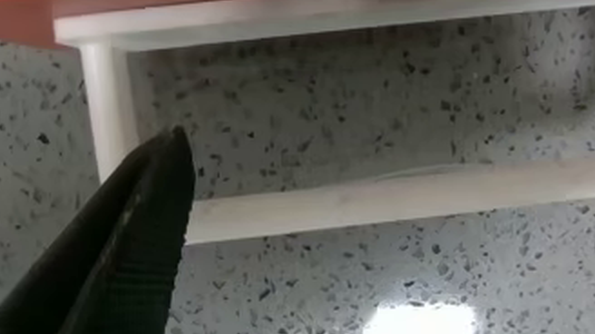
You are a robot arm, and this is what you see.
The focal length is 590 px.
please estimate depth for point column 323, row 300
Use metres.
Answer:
0.19
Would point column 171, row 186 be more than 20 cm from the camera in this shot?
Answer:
no
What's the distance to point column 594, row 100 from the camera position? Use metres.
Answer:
0.18
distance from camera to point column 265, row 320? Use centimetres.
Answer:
19
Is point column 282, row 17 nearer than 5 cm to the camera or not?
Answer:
no
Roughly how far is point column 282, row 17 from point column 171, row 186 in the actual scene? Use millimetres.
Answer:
42
